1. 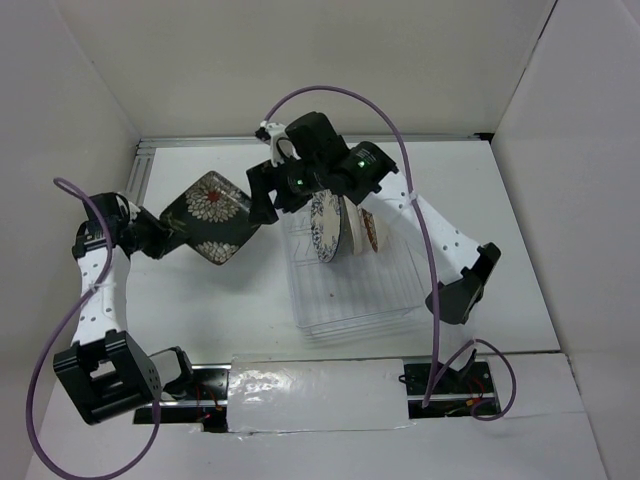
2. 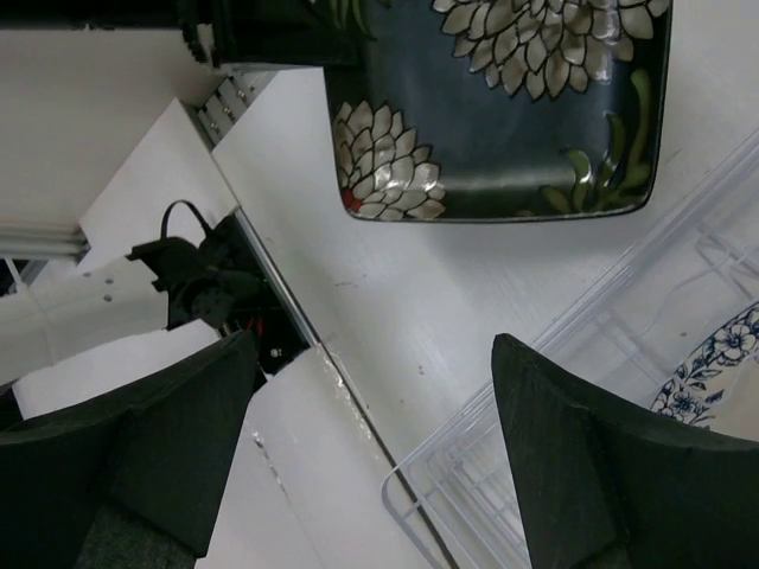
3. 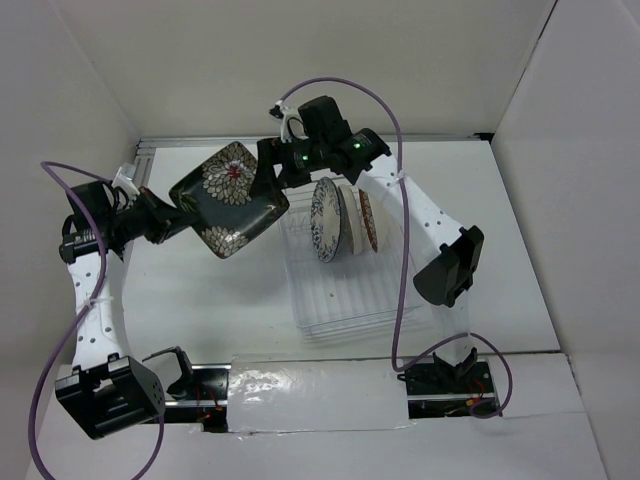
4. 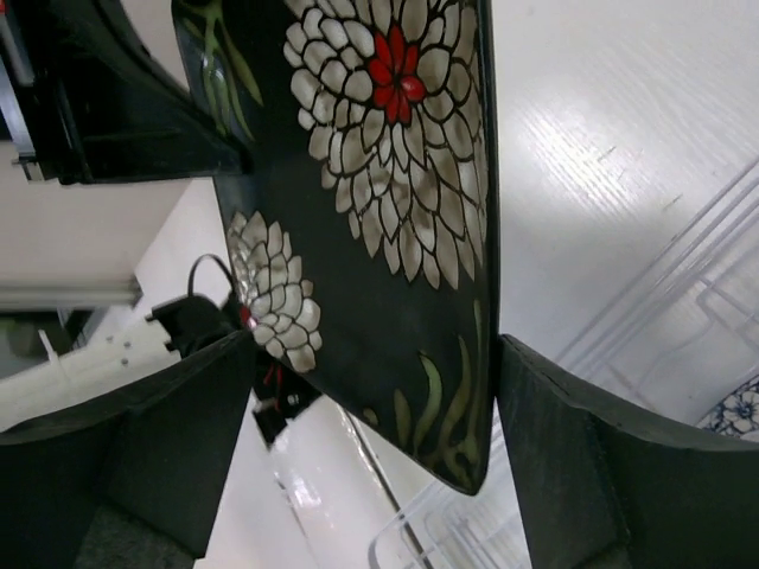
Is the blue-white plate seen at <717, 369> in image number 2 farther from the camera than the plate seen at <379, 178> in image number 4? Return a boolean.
true

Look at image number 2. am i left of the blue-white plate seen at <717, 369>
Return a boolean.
true

